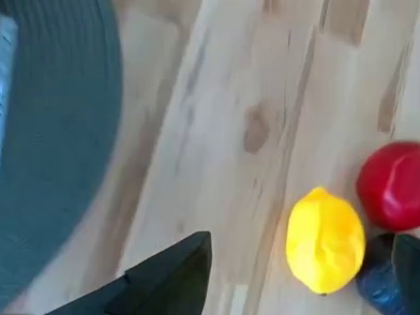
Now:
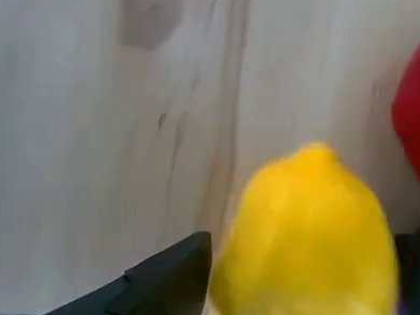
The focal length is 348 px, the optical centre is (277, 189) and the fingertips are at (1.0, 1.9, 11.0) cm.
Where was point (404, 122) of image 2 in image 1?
[359, 189]
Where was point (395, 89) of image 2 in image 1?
[356, 176]
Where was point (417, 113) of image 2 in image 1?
[364, 185]
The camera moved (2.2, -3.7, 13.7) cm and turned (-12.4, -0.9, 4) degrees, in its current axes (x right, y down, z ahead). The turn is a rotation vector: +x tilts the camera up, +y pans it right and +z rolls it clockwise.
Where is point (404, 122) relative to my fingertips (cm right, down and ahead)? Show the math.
Same point in image 1: (359, 189)
Lens distortion: small
Corrected for the turn = (359, 189) rotated by (12.4, 0.9, -4) degrees = (364, 106)
Shift in x = 364 − 404 = -40 px
Pixels from centre = 364 − 277 = 87 px
Depth = (focal length × move right − pixels from centre × move ahead) ÷ shift = (348 × 2.2 − 87 × 13.7) ÷ (-40) = (765.6 − 1191.9) ÷ (-40) = -426.3 ÷ (-40) = 10.7 cm
Right of the camera = (x − centre x) × depth ÷ focal length = (404 − 277) × 10.7 ÷ 348 = 3.9 cm
Down from the camera = (y − centre y) × depth ÷ focal length = (122 − 189) × 10.7 ÷ 348 = -2.1 cm
From the fingertips = (right, down, depth) − fingertips = (3.9, -2.1, 10.7) − (1.0, 1.9, 11.0) = (2.9, -4.0, -0.3) cm
If I closed now, would that point be between the fingertips? no
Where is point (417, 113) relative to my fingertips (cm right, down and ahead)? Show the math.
Same point in image 1: (364, 185)
Lens distortion: small
Corrected for the turn = (364, 185) rotated by (12.4, 0.9, -4) degrees = (369, 102)
Shift in x = 369 − 417 = -48 px
Pixels from centre = 369 − 277 = 92 px
Depth = (focal length × move right − pixels from centre × move ahead) ÷ shift = (348 × 2.2 − 92 × 13.7) ÷ (-48) = (765.6 − 1260.4) ÷ (-48) = -494.8 ÷ (-48) = 10.3 cm
Right of the camera = (x − centre x) × depth ÷ focal length = (417 − 277) × 10.3 ÷ 348 = 4.1 cm
Down from the camera = (y − centre y) × depth ÷ focal length = (113 − 189) × 10.3 ÷ 348 = -2.2 cm
From the fingertips = (right, down, depth) − fingertips = (4.1, -2.2, 10.3) − (1.0, 1.9, 11.0) = (3.1, -4.1, -0.7) cm
If I closed now, would that point be between the fingertips? no
